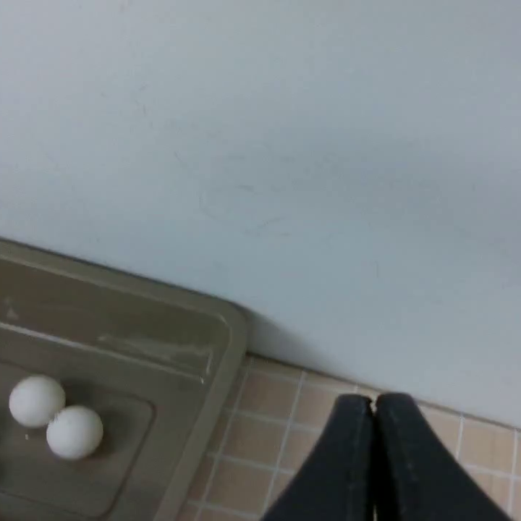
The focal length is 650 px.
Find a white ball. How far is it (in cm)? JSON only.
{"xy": [37, 396], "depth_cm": 50.8}
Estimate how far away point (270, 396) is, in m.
0.563
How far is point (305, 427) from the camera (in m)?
0.552
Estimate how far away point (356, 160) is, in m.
0.335
